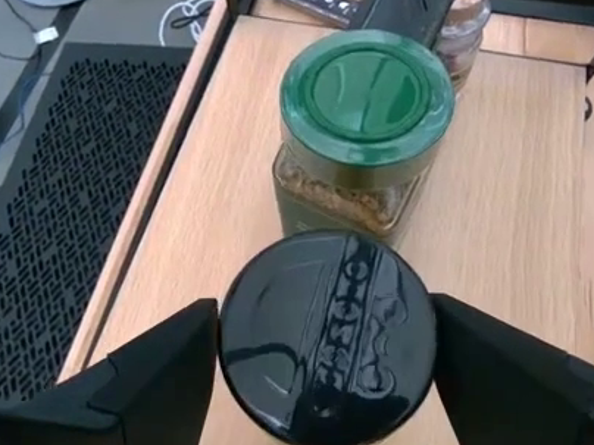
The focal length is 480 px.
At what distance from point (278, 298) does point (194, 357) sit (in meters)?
0.021

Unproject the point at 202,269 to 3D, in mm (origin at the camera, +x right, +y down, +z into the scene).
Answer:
(-44, 22, 219)

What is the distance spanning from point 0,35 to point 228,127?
5.748 feet

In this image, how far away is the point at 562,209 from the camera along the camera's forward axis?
225mm

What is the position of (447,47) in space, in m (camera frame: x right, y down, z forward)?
(0.067, -0.078, 0.215)

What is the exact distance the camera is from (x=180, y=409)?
76 millimetres

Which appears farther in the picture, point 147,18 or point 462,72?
point 147,18

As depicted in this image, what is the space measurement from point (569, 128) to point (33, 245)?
0.593 metres

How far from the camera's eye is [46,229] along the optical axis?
0.603 metres

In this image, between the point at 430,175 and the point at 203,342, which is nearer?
the point at 203,342

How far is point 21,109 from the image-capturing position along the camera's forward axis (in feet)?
4.743

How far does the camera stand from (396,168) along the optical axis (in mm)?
121

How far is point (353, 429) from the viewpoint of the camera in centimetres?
8.4

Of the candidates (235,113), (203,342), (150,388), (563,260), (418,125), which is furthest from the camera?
(235,113)

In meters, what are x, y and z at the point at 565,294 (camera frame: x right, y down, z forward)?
(0.116, 0.031, 0.207)

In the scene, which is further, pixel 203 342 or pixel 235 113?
pixel 235 113

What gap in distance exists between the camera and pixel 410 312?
0.094 meters

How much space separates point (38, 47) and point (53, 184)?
3.902 feet

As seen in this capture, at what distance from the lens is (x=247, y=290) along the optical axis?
9.6cm

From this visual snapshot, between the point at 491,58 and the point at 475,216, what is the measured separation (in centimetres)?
10.0

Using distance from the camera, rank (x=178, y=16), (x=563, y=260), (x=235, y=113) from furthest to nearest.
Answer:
(x=178, y=16)
(x=235, y=113)
(x=563, y=260)

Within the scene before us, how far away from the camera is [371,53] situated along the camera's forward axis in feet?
0.425

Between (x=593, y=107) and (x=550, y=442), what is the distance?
451 millimetres
